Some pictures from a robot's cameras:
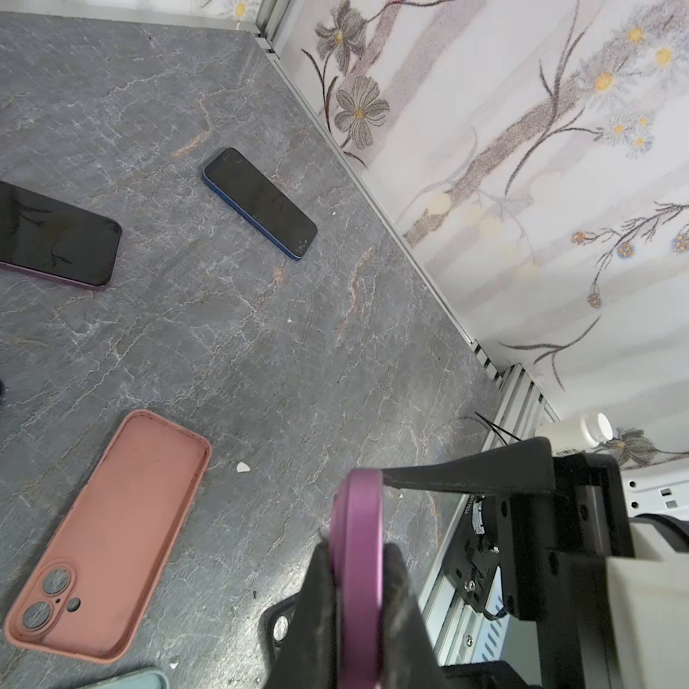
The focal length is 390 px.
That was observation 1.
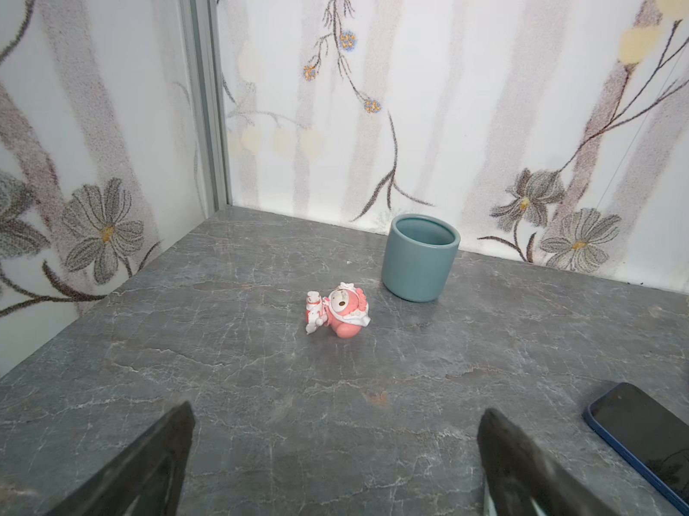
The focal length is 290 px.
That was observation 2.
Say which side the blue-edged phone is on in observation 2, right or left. right
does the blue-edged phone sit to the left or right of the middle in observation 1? left
